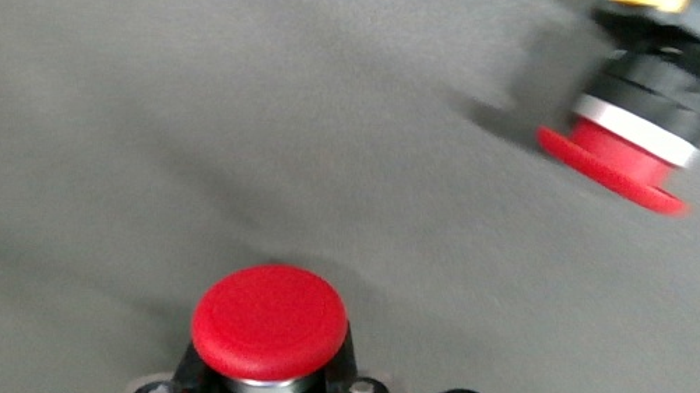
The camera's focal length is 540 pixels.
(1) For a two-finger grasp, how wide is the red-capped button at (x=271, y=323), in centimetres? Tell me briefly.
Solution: roughly 4 centimeters
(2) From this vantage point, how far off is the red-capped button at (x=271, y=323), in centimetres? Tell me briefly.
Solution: Depth: 13 centimeters.
